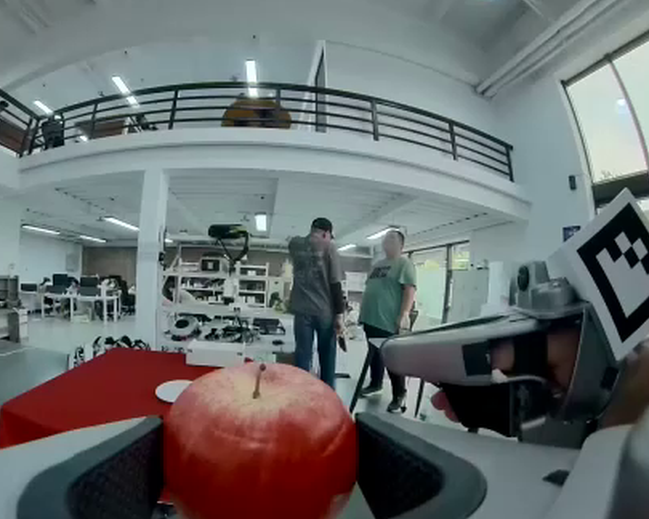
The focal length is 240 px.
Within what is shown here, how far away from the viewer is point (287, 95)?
3442 mm

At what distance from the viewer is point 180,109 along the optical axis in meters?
2.604

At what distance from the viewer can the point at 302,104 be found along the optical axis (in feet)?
10.585

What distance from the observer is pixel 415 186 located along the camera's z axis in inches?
122.80

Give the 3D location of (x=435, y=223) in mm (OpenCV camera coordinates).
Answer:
(2510, -843, 5580)

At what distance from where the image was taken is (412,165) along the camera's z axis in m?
3.127

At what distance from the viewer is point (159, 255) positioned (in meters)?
2.308

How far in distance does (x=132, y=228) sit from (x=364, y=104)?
503.2 cm

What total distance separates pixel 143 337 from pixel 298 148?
286.5 centimetres

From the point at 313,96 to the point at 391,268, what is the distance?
2.811 metres

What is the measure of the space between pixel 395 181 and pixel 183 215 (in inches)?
168.84

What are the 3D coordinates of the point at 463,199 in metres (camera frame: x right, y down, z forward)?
(1.940, -0.854, 3.329)

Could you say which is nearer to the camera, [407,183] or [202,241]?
[202,241]

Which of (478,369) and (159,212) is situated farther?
(159,212)

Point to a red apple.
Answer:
[262,458]

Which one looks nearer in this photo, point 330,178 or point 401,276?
point 401,276

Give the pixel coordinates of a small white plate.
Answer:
[172, 393]

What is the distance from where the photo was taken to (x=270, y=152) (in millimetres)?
2667

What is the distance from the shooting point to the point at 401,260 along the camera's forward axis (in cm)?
253.3
